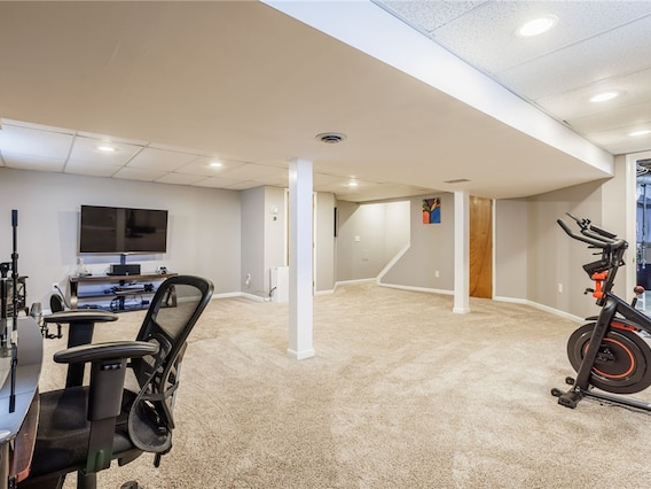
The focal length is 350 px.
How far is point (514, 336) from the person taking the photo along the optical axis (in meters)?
4.45

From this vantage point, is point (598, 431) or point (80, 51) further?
point (598, 431)

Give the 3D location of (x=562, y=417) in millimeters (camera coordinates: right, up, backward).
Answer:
(1624, -1187, -2465)

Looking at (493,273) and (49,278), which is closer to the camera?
(49,278)

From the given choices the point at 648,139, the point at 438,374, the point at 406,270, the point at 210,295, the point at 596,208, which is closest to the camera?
the point at 210,295

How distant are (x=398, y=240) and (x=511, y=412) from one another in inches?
308

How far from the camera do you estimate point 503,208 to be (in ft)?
22.9

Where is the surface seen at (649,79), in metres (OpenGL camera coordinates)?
(2.20, 1.12, -2.46)

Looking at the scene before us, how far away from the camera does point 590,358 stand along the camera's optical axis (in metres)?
2.68

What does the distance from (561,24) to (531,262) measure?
5.54 m

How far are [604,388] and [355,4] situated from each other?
3036 mm

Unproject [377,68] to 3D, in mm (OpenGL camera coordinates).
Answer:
(249, 847, -1696)

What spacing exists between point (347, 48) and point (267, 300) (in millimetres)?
5594

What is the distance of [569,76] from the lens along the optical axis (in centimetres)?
237

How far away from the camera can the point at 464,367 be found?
337 cm

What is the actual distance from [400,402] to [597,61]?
8.46 feet

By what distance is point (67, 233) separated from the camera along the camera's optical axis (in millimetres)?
5418

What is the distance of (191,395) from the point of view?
105 inches

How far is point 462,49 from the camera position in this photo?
6.69 feet

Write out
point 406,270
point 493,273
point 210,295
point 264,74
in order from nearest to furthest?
point 210,295
point 264,74
point 493,273
point 406,270

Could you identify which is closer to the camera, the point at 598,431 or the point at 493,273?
the point at 598,431

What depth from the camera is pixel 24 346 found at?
136 centimetres

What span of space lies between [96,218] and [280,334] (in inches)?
143
